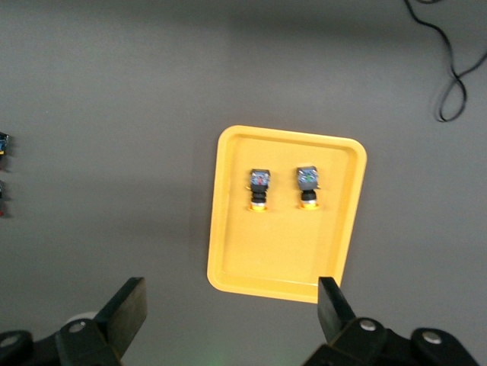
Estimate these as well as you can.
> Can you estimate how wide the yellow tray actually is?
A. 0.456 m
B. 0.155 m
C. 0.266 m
C
